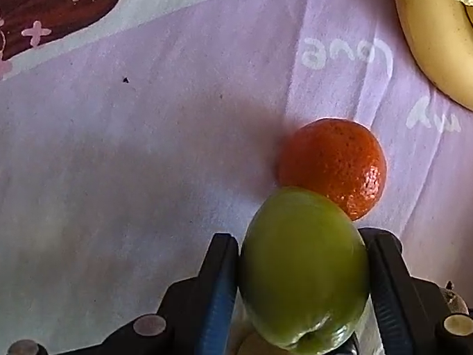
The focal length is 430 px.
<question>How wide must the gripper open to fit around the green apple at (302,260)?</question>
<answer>about 1.4 inches</answer>
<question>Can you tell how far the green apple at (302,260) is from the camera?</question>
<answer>about 4.1 inches</answer>
